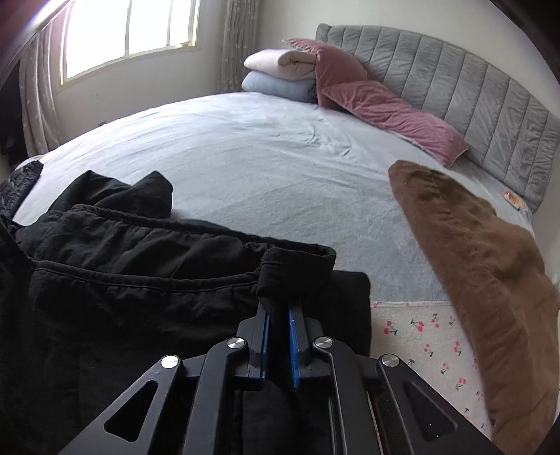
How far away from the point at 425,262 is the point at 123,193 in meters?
0.394

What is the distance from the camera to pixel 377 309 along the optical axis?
194 mm

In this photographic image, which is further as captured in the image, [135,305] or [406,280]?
[406,280]

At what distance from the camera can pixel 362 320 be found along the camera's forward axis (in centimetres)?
14.2

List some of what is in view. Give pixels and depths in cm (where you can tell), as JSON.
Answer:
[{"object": "light blue bedsheet", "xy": [263, 158], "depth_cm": 41.1}, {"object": "brown garment", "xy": [483, 266]}, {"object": "grey headboard", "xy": [455, 91]}]

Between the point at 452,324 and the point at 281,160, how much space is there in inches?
15.78

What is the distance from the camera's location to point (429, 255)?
232mm

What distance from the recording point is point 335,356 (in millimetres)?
68

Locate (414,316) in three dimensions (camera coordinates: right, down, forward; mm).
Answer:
(145, 80, 190)

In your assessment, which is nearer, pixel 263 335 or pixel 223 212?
pixel 263 335

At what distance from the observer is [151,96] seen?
1461mm

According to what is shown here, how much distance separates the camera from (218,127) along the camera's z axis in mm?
554

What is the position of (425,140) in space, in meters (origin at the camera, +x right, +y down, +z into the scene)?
(0.569, -0.397, 0.638)

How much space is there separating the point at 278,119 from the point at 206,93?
1.836 metres

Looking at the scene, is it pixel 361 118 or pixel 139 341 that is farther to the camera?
pixel 361 118

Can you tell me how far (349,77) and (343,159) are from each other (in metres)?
0.853

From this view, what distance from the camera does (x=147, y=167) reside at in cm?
37.2

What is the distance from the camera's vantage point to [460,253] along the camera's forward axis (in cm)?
19.9
